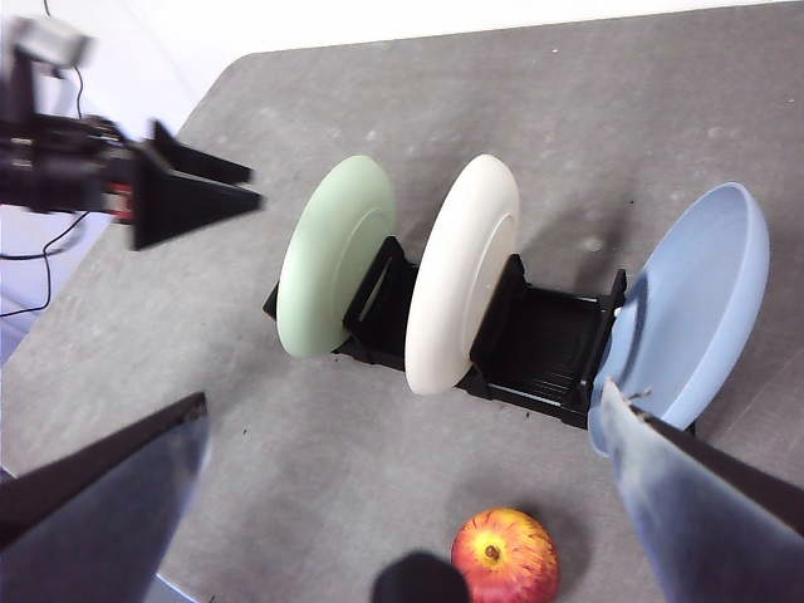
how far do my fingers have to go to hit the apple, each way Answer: 63 millimeters to the right, then 224 millimeters down, then 179 millimeters forward
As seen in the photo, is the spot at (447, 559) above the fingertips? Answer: no
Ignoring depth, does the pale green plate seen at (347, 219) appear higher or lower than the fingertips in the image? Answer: higher
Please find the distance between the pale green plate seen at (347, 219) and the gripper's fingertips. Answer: approx. 359 millimeters
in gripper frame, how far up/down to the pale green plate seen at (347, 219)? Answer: 36 millimeters down
